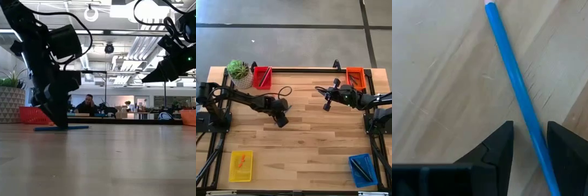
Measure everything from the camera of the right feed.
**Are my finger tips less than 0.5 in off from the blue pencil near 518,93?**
No.

